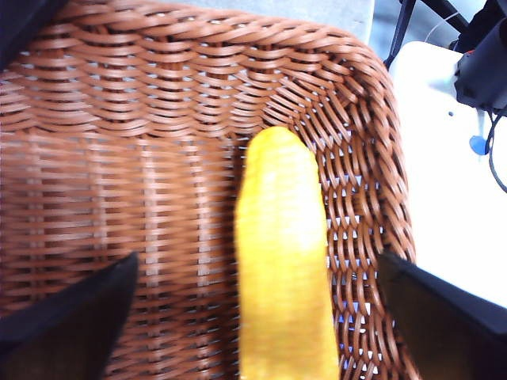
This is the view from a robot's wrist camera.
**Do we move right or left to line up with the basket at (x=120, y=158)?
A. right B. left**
B

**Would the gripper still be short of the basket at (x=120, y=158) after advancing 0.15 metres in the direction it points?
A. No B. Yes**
A

